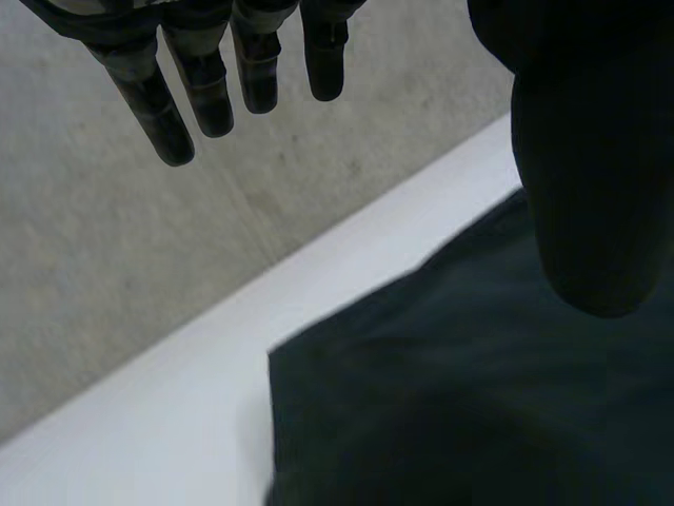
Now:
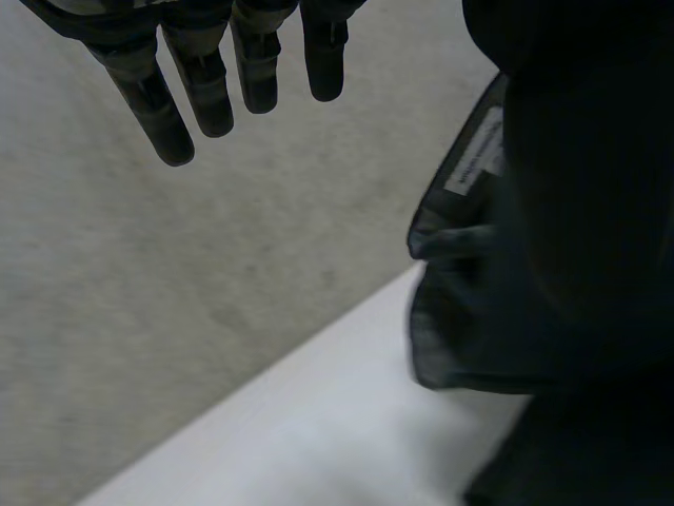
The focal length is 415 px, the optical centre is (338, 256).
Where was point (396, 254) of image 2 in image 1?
[420, 148]
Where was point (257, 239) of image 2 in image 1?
[286, 128]
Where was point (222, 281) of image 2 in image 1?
[255, 168]
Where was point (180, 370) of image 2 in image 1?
[220, 247]
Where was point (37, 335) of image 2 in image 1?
[95, 209]
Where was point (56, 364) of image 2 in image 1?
[113, 235]
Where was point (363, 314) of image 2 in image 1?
[387, 202]
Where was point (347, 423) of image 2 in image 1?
[372, 274]
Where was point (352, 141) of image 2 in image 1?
[379, 30]
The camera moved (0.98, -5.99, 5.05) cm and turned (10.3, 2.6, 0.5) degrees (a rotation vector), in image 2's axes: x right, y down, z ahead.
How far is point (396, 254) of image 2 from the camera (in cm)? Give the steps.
Match in image 1: (420, 148)
Lens distortion: small
With the camera's turn undone = (420, 148) rotated by (-10.3, -2.6, -0.5) degrees = (398, 225)
Shift in y = 225 - 254 = -29 px
Pixels from centre = 225 - 256 = -31 px
Depth = (focal length · move down - pixels from centre · move ahead) / shift = (415 · (-5.99) - (-31) · 5.05) / (-29) = (-2485.85 - (-156.55)) / (-29) = -2329.3 / (-29) = 80.3 cm
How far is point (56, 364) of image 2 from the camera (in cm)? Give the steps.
Match in image 1: (113, 235)
Lens distortion: small
With the camera's turn undone = (113, 235) rotated by (-10.3, -2.6, -0.5) degrees = (86, 312)
Shift in y = 312 - 364 = -52 px
Pixels from centre = 312 - 256 = 56 px
Depth = (focal length · move down - pixels from centre · move ahead) / shift = (415 · (-5.99) - 56 · 5.05) / (-52) = (-2485.85 - 282.8) / (-52) = -2768.65 / (-52) = 53.2 cm
